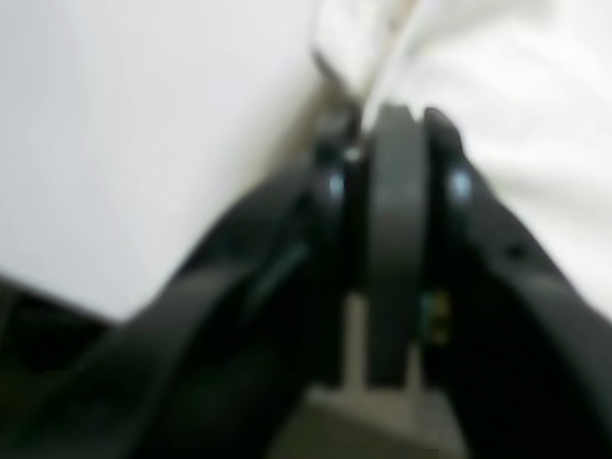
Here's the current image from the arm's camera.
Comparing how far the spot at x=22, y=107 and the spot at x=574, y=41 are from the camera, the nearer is the spot at x=574, y=41.
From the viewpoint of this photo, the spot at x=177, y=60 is 184 millimetres away.
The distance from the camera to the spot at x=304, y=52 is 177 millimetres.
